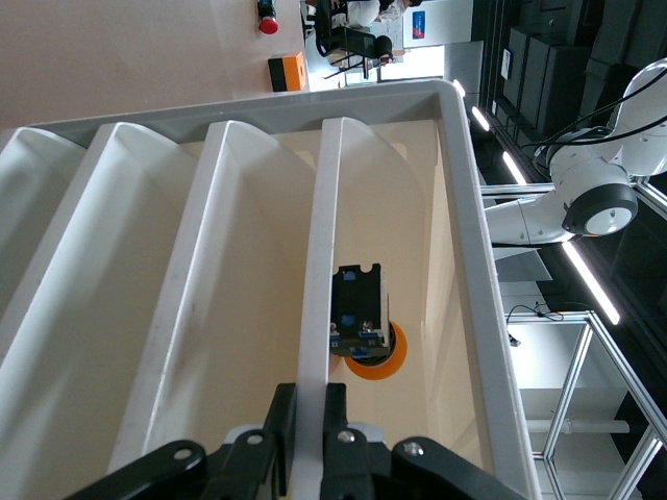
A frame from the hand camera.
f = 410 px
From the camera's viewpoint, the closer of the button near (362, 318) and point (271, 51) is the button near (362, 318).
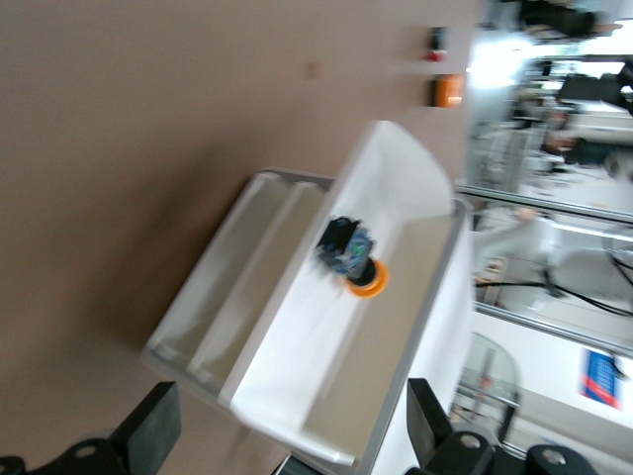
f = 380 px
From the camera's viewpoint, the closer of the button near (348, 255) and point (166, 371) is the button near (348, 255).
